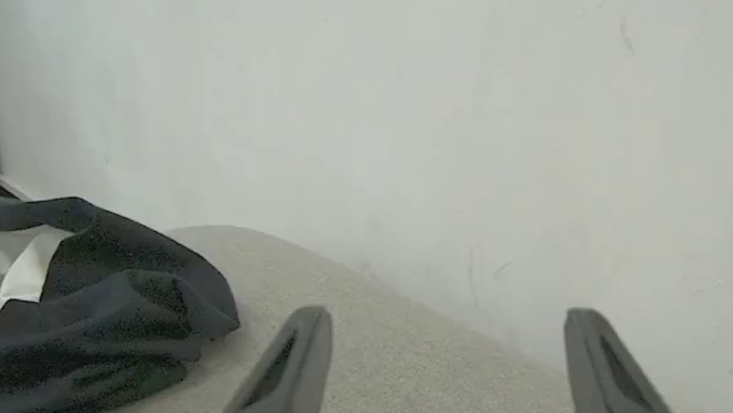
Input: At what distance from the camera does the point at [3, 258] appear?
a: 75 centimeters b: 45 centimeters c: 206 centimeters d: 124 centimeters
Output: b
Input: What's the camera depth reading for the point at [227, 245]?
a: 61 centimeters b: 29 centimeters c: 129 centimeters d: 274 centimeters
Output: a
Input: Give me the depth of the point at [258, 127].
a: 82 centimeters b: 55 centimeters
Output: a
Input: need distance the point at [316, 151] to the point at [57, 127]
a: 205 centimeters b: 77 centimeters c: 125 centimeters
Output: b
